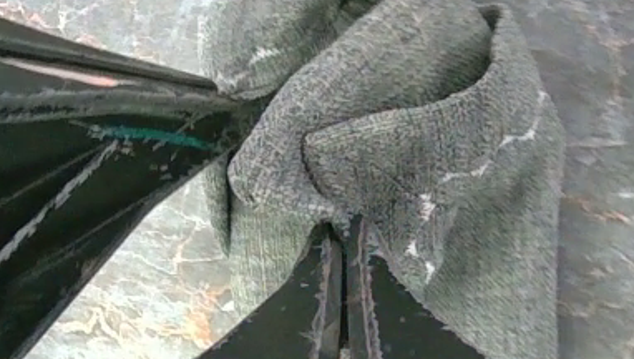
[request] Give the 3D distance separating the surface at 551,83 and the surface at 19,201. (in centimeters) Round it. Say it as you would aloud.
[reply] thirteen centimetres
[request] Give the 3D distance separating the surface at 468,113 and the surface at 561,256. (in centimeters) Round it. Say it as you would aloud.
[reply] five centimetres
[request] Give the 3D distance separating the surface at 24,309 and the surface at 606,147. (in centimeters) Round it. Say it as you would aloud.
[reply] thirteen centimetres
